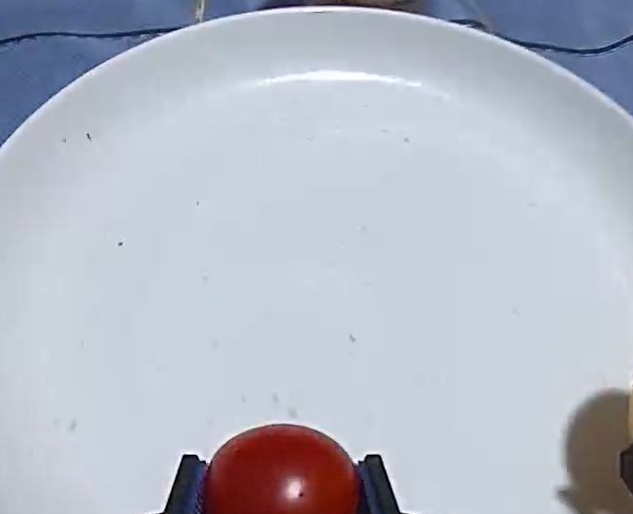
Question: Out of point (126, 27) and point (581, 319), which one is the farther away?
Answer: Point (126, 27).

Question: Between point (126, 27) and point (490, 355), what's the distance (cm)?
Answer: Approx. 24.3 cm.

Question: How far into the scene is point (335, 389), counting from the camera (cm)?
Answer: Approx. 16.5 cm.

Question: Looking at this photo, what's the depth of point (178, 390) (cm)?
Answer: Approx. 16.1 cm.

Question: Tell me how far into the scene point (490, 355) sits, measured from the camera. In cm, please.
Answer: Approx. 17.7 cm.

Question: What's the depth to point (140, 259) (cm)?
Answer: Approx. 18.7 cm.

